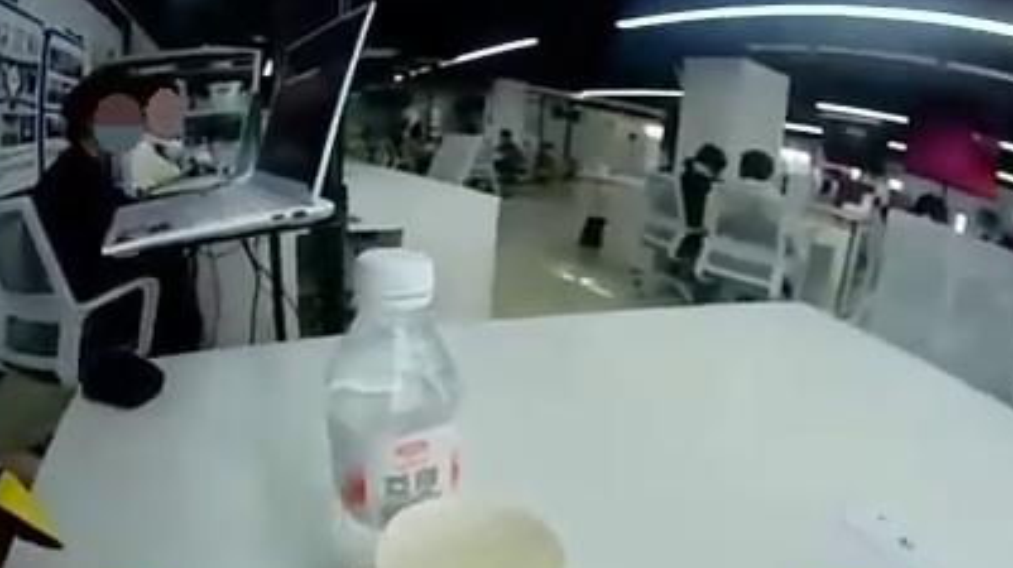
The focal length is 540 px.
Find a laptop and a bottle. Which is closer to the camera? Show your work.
Laptop: at (301, 183), depth ≈ 58.7 cm
Bottle: at (390, 382), depth ≈ 21.1 cm
Depths: 21.1 < 58.7
Closer: bottle
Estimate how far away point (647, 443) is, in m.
0.434
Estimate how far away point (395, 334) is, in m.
0.210
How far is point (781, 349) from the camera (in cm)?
67.3
